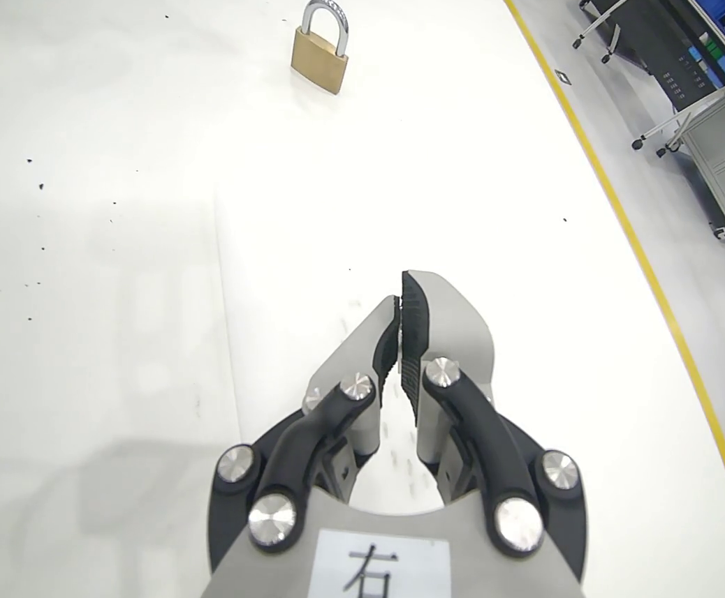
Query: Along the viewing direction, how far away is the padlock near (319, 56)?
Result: 0.261 m.
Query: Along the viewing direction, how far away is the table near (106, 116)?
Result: 0.215 m.
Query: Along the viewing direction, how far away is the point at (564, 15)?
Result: 2.647 m.
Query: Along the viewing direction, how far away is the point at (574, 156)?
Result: 0.370 m.
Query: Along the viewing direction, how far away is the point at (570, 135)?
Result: 0.383 m.
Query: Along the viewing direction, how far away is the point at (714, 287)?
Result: 1.909 m.
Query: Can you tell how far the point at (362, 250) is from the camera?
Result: 0.232 m.
